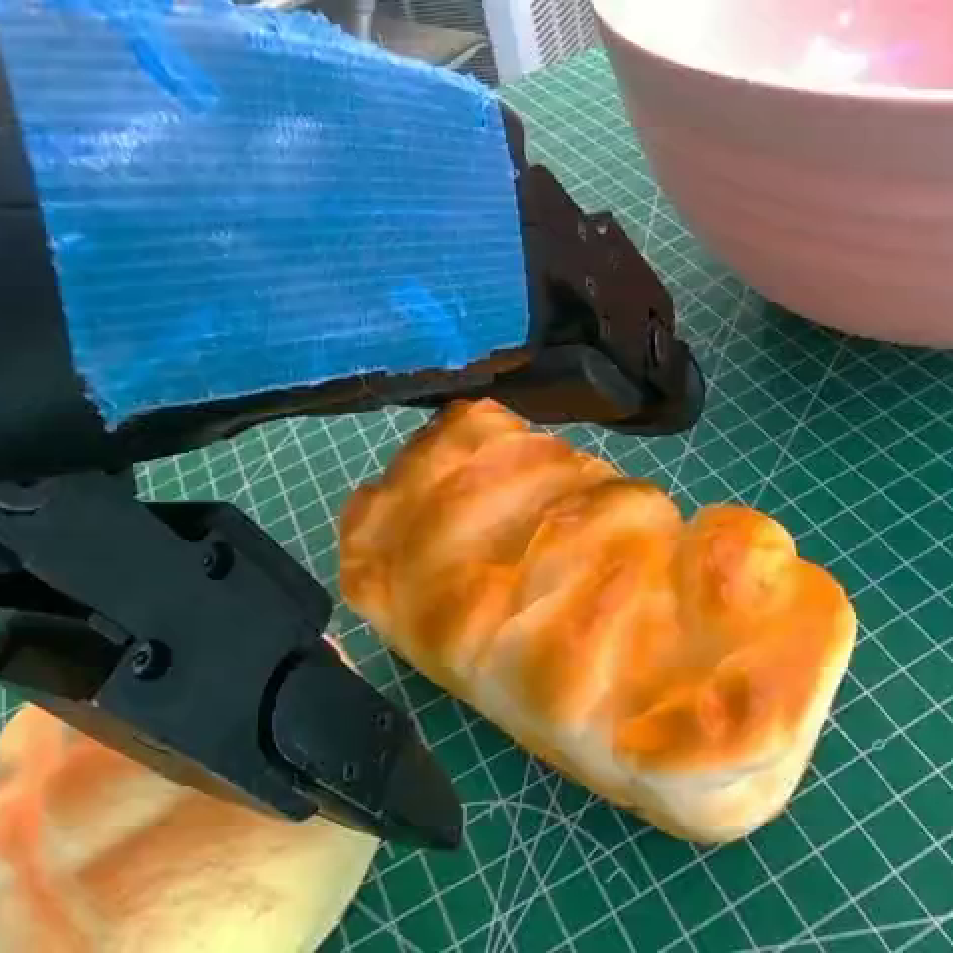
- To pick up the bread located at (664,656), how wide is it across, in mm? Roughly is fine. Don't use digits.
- Fifty-six millimetres.
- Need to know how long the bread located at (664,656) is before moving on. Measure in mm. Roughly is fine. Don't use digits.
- One hundred three millimetres.
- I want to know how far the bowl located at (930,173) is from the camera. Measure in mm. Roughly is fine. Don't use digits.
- One hundred thirty-eight millimetres.
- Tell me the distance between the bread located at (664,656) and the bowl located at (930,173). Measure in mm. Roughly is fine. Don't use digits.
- Ninety-eight millimetres.
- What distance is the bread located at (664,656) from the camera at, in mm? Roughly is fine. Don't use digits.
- One hundred thirty-five millimetres.
